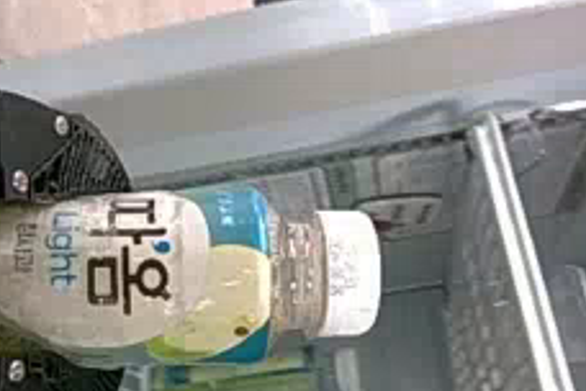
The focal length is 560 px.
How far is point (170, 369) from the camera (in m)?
0.47
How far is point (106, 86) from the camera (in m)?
0.30
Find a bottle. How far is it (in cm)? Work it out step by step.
Location: (147, 279)
Edges: (106, 197), (113, 366)
Span in pixels = √((113 - 106)² + (366 - 197)²) = 169 px
Actual span ≈ 4.6 cm
Distance from the camera = focal length · actual span / span in pixels = 560 · 4.6 / 169 = 15.2 cm
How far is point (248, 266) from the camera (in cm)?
14.8
